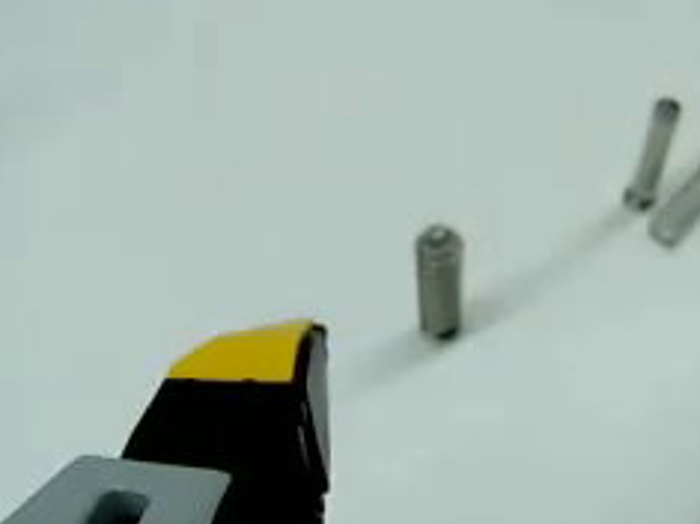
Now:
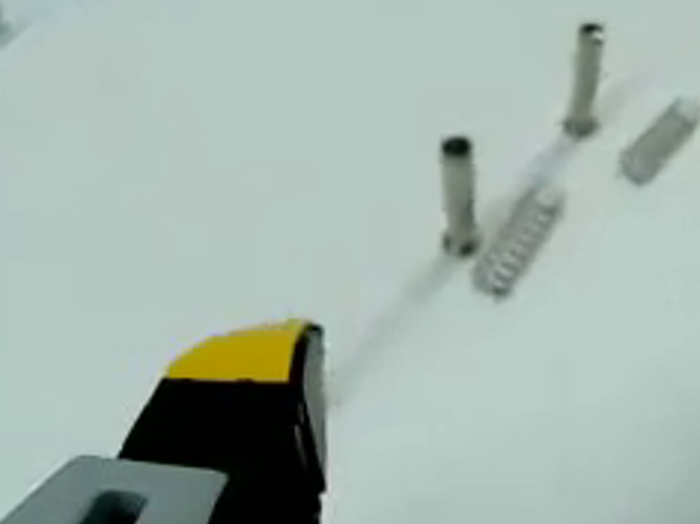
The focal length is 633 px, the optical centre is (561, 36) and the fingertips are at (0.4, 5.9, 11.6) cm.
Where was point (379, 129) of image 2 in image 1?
[552, 107]
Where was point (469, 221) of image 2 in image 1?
[653, 180]
